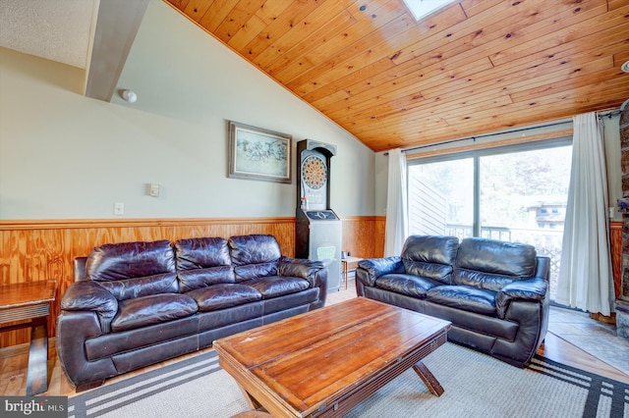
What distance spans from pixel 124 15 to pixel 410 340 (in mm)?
2450

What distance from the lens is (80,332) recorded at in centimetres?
186

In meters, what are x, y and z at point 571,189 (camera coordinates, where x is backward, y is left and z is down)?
(-3.35, -2.99, -0.22)

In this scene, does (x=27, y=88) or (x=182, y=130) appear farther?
(x=182, y=130)

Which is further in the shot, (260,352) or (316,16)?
(316,16)

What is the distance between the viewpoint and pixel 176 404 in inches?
69.7

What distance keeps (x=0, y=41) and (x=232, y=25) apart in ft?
6.69

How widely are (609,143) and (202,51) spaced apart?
4.80 m

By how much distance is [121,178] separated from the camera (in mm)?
2893

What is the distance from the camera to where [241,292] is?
8.60ft

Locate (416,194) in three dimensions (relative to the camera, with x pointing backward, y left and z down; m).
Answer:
(-5.12, -1.81, -0.25)

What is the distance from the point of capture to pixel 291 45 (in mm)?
3439

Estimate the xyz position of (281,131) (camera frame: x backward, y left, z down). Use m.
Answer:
(-4.16, 0.48, -1.12)

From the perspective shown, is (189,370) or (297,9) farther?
(297,9)

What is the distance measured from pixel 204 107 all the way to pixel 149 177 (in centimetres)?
107

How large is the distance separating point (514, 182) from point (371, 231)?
2.41 m

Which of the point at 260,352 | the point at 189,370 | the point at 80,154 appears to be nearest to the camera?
the point at 260,352

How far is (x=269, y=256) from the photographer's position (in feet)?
11.5

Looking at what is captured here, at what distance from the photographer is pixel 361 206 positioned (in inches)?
209

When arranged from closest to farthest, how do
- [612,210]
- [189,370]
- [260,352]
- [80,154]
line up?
[260,352] < [189,370] < [80,154] < [612,210]

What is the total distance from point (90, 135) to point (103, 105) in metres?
0.33

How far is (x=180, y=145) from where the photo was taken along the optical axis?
3.26 m

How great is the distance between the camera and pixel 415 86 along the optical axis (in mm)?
3545
